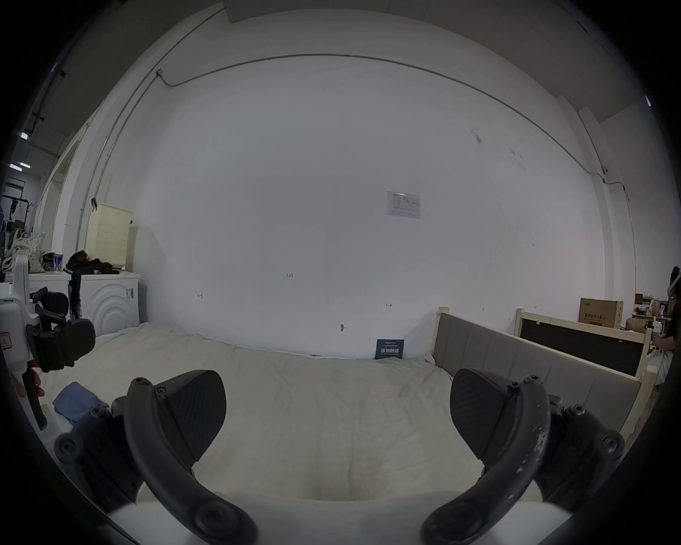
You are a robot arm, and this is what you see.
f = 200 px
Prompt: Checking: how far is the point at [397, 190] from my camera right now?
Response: About 1.195 m

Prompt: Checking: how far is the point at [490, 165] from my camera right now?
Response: About 1.223 m

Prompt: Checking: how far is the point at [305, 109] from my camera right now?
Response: About 1.183 m

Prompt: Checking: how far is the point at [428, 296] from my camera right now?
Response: About 1.187 m

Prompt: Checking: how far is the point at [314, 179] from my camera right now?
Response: About 1.182 m

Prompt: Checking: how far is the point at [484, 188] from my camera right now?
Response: About 1.215 m

